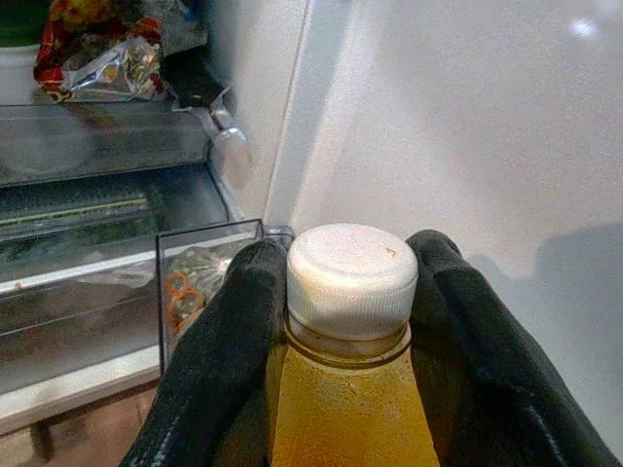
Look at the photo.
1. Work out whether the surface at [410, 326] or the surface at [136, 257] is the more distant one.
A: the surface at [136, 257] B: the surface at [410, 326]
A
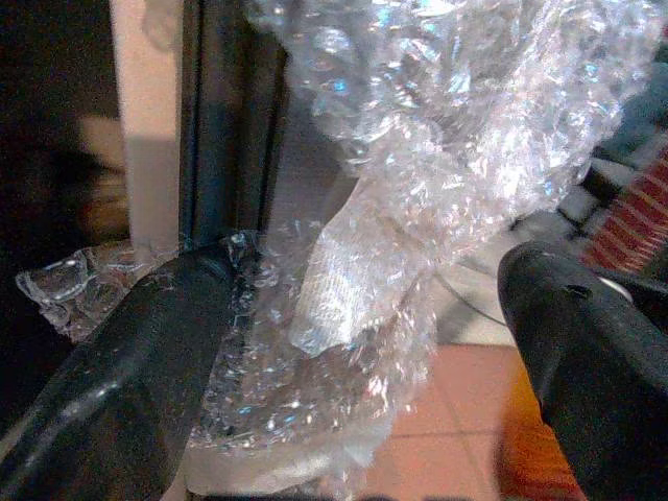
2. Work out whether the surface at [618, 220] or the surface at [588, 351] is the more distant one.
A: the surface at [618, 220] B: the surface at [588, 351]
A
